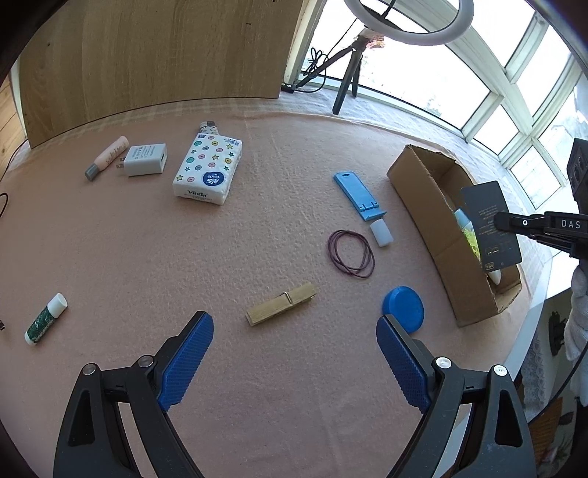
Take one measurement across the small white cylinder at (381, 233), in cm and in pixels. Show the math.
Physical size ≈ 3.1 cm
Endpoints: (375, 220), (387, 245)
Size in pixels = sqrt((387 - 375)^2 + (245 - 220)^2) = 28 px
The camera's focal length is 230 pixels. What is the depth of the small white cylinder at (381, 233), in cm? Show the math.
Depth = focal length * physical size / size in pixels = 230 * 3.1 / 28 = 25.5 cm
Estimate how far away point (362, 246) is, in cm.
23.9
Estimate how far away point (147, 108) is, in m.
0.274
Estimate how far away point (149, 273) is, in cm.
16.4
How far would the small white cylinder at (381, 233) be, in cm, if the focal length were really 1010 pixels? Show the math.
Depth = focal length * physical size / size in pixels = 1010 * 3.1 / 28 = 111.8 cm
